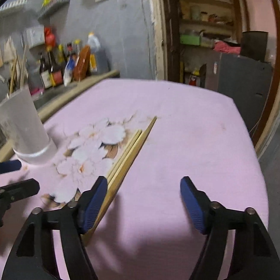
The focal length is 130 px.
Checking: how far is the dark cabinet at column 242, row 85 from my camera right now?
Somewhere near 70.7 centimetres.
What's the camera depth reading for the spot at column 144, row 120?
The spot at column 144, row 120 sits about 24.2 centimetres away.
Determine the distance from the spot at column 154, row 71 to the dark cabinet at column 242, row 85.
Around 70.4 centimetres, point to point.
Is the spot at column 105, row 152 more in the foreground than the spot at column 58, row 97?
Yes.
